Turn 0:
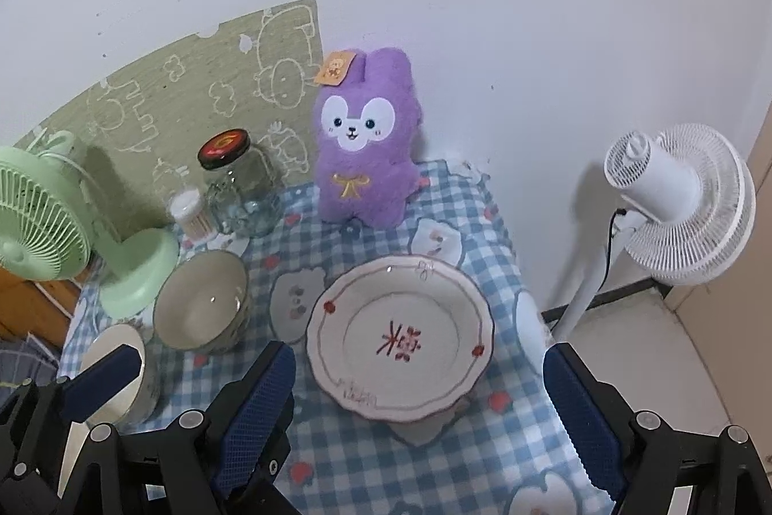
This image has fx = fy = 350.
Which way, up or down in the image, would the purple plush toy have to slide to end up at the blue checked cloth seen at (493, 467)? down
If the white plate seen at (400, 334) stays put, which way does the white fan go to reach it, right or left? left
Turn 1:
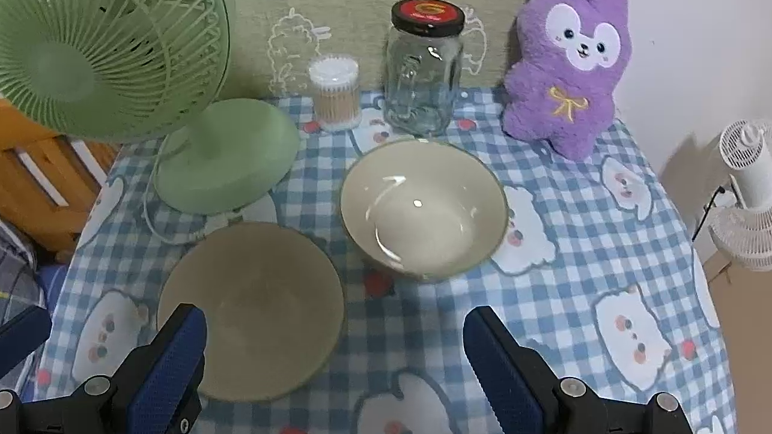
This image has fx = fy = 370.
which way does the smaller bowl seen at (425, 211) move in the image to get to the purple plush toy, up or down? up
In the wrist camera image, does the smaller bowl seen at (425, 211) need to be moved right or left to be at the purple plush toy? right
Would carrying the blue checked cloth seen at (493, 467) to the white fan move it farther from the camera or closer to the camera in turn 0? farther
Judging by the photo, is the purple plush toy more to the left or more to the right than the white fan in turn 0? left
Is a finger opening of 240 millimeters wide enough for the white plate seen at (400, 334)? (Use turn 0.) yep
